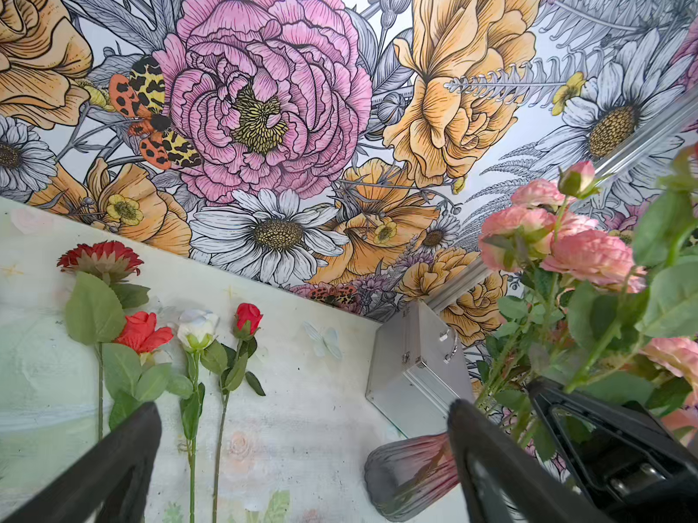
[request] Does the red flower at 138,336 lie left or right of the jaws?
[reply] Left.
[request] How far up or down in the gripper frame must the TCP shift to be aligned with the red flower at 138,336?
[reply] Down by 18.2 cm.
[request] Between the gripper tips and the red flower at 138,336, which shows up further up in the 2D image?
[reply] The red flower at 138,336.
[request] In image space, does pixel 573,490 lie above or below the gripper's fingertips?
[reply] Below.
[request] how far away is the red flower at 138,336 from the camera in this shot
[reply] Around 39.3 cm.
